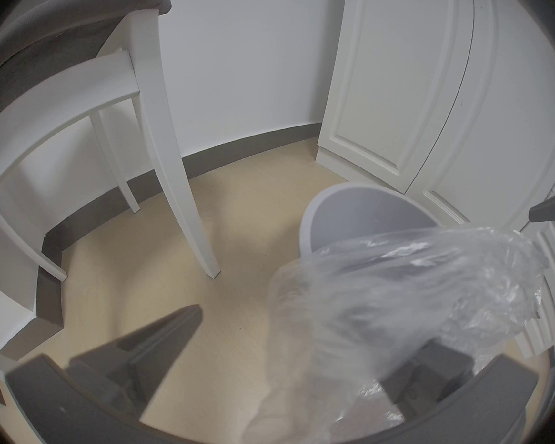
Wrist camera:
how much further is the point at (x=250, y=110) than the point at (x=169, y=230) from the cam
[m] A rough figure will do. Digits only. 0.17
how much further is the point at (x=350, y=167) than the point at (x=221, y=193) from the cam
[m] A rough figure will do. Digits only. 0.09
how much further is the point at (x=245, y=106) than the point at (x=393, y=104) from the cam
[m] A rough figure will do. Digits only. 0.17
